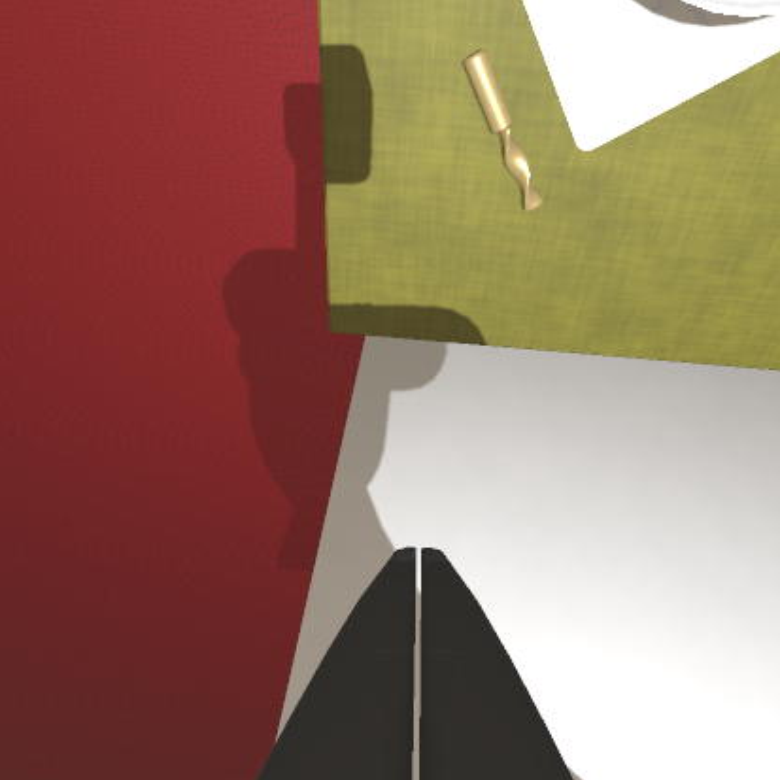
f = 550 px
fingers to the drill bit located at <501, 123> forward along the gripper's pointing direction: 10.4in
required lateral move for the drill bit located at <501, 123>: Right
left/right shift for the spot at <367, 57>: Left 1.2in
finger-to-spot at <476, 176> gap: 11.0in
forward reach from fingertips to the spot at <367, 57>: 10.9in
